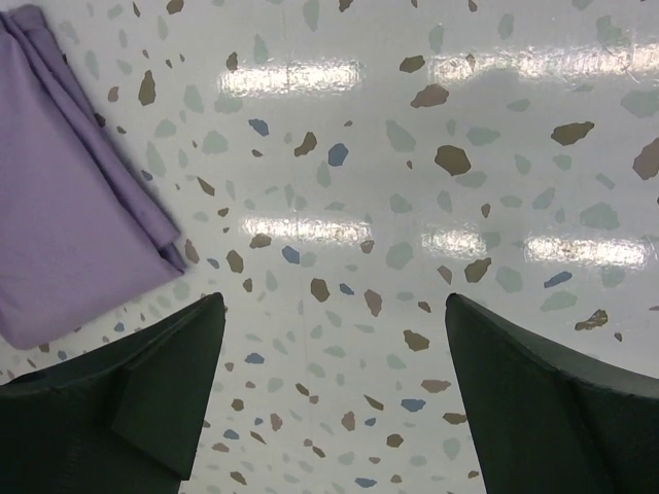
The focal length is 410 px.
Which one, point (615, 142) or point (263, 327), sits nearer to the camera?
point (615, 142)

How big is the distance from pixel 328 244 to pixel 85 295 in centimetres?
22.7

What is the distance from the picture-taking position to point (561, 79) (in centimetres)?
20.5

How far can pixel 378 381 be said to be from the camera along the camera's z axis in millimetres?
310

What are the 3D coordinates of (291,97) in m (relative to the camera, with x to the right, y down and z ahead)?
(-0.029, -0.098, 0.254)

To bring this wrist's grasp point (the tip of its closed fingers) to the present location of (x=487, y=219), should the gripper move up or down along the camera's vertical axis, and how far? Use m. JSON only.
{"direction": "up", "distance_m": 0.038}

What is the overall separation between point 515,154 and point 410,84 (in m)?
0.071

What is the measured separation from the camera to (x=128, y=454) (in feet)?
0.267

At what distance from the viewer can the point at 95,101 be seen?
30.4cm

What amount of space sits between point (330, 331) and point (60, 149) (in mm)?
238

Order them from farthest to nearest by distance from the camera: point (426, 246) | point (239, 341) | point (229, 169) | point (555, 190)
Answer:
point (239, 341)
point (229, 169)
point (426, 246)
point (555, 190)

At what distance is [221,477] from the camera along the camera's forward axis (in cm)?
41.9

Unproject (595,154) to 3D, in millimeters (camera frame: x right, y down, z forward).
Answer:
(136, -52, 212)

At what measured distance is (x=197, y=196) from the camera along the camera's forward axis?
0.304 m

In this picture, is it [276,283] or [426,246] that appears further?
[276,283]

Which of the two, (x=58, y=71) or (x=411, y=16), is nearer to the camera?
(x=411, y=16)

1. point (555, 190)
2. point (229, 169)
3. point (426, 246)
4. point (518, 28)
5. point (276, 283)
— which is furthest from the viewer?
point (276, 283)

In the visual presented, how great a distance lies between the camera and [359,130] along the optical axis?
24.8 cm

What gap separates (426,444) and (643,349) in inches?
6.49

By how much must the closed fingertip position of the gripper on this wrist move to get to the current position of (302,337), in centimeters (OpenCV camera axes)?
(-2.7, 4.8, 17.0)

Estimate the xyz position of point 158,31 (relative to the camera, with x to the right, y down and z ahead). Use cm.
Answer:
(-12.0, -14.8, 26.7)

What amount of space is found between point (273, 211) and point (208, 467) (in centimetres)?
30.1

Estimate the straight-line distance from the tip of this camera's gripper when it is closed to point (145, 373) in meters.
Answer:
0.074

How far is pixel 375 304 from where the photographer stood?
28.7cm

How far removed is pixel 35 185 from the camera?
32.2cm

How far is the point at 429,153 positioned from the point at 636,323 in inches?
6.18

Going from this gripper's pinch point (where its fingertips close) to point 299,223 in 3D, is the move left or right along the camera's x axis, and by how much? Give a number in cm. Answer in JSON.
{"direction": "left", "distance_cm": 2.6}
